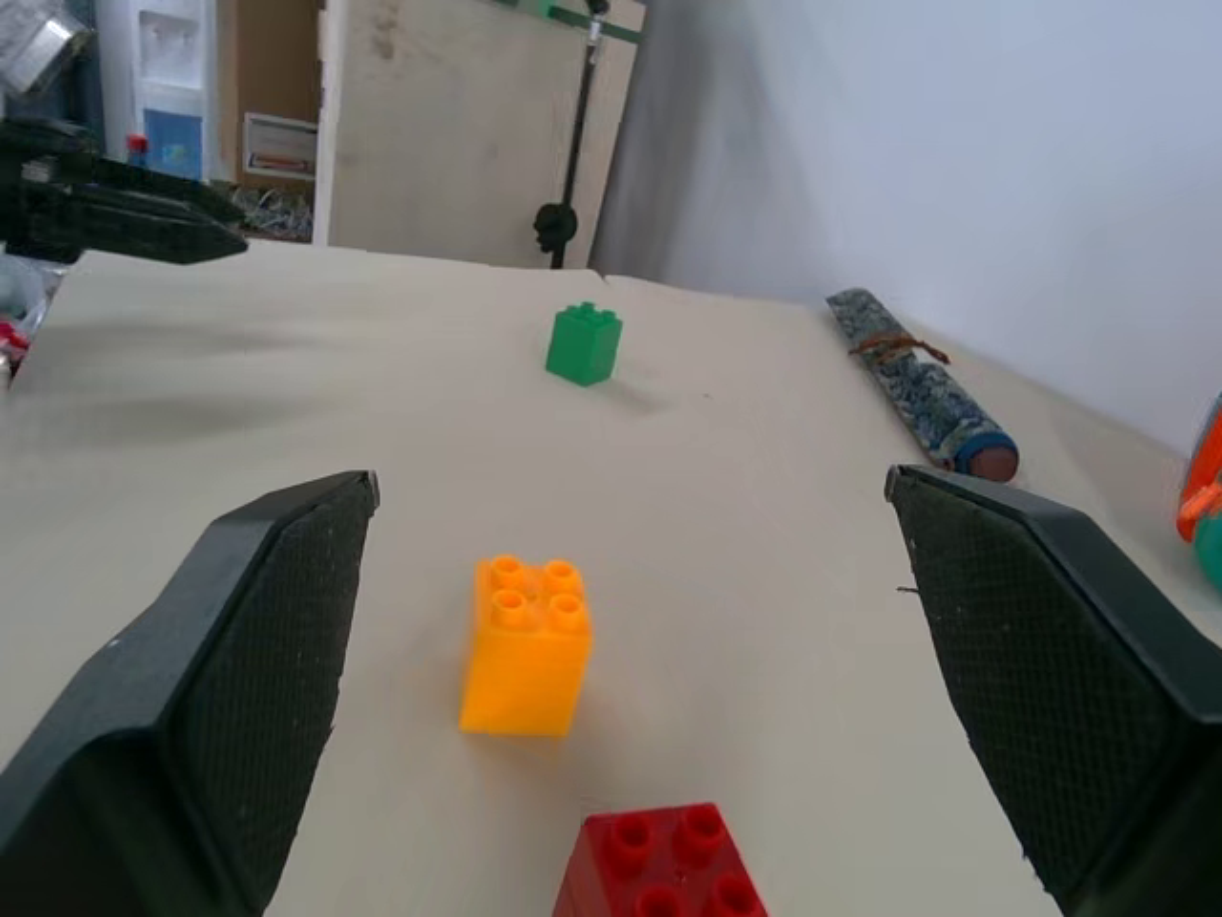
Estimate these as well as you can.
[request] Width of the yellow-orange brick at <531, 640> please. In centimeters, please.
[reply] 3.2 cm
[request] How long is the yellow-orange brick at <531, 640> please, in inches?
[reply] 1.9 in
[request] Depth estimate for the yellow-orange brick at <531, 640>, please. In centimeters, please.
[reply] 20.5 cm
